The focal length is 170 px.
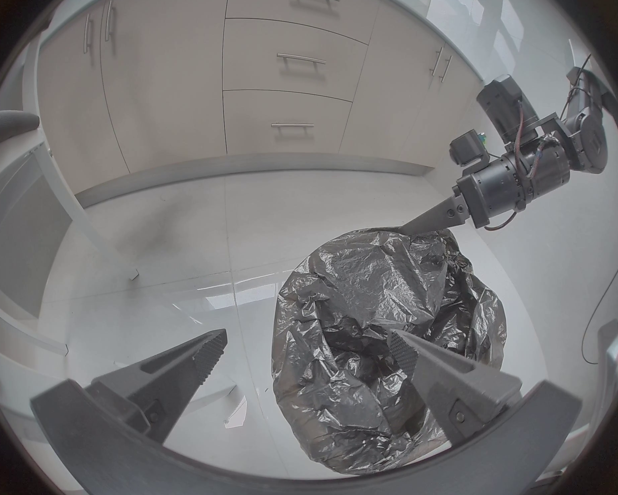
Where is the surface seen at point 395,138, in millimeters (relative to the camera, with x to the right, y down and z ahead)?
(422, -526, 699)

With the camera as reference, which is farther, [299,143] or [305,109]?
[299,143]

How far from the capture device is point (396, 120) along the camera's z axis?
61.6 cm

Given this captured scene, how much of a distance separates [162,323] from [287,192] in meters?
0.569

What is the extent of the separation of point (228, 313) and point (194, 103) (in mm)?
598

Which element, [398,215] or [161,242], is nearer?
[161,242]

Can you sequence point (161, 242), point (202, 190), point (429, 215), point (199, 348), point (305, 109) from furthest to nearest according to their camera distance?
point (202, 190)
point (305, 109)
point (161, 242)
point (429, 215)
point (199, 348)

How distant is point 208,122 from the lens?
16.69 inches

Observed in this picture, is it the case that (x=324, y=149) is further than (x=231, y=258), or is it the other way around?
(x=324, y=149)

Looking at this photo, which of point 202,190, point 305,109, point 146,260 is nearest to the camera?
point 146,260

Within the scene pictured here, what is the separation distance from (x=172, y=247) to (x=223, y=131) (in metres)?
0.404

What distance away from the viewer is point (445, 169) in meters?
0.890

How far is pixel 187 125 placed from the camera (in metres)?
0.401

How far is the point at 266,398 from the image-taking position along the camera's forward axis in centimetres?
25.7

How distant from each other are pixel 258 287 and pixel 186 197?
1.491 feet

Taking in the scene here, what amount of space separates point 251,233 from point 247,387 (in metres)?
0.389

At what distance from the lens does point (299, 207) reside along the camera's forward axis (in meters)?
0.598

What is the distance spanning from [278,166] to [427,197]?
0.849 m

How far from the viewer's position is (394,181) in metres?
0.895

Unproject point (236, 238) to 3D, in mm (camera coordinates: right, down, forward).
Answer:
(-208, -26, 474)

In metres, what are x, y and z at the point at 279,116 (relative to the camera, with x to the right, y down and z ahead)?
(-0.099, -0.442, 0.494)

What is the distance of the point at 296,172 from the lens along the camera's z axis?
2.432 ft

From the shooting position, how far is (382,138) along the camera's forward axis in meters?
0.684
